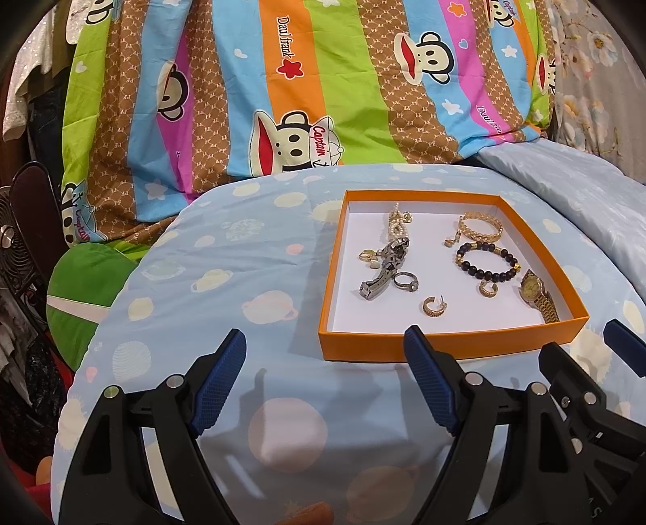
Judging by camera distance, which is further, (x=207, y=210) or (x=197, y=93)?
(x=197, y=93)

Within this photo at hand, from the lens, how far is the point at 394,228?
25.3cm

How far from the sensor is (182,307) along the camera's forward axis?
0.669ft

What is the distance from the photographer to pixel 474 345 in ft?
0.407

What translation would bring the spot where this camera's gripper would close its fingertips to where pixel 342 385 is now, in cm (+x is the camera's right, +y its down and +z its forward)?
(1.3, 4.0, 0.9)

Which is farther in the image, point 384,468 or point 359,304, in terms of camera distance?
point 359,304

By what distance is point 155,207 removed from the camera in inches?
19.70

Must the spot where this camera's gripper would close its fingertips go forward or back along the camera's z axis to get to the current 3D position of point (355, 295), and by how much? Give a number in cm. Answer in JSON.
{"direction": "forward", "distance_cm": 6.7}

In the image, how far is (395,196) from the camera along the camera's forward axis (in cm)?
28.5

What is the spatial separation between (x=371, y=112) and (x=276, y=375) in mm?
571

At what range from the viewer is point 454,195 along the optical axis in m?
0.270

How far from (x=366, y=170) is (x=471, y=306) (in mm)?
336

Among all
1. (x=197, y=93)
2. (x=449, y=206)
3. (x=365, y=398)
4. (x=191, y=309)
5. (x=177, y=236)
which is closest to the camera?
(x=365, y=398)

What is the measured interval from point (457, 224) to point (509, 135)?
1.833 feet

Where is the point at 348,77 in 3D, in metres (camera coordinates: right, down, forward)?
(0.065, -0.460, 0.491)

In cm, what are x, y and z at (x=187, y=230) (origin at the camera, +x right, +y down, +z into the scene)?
(-19.9, -4.7, 32.5)

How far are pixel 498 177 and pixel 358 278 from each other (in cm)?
42.1

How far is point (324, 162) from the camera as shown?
50.9 centimetres

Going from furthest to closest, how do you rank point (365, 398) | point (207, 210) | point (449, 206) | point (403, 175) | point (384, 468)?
point (403, 175), point (207, 210), point (449, 206), point (365, 398), point (384, 468)

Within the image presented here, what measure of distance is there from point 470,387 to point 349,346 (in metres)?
0.081

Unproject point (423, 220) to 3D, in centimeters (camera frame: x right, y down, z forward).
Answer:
(11.9, -5.0, 27.4)

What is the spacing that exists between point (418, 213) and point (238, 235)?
0.223 metres

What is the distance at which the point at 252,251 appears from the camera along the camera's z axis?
26.6 cm

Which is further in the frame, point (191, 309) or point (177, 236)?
point (177, 236)

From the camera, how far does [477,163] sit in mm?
477

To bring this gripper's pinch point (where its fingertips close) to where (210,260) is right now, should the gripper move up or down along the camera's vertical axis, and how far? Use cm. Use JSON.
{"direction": "up", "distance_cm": 3.7}

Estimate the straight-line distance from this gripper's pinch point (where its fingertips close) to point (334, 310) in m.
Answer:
0.054
